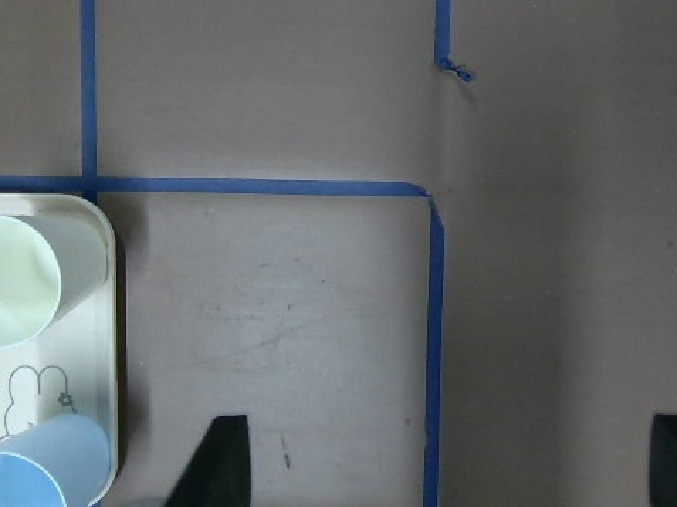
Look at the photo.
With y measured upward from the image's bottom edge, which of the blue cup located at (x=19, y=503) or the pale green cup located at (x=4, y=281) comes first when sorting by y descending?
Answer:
the pale green cup
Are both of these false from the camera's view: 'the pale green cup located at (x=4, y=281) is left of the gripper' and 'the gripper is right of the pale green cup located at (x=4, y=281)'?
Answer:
no
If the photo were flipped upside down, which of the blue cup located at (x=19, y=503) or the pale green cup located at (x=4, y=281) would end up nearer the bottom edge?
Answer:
the pale green cup
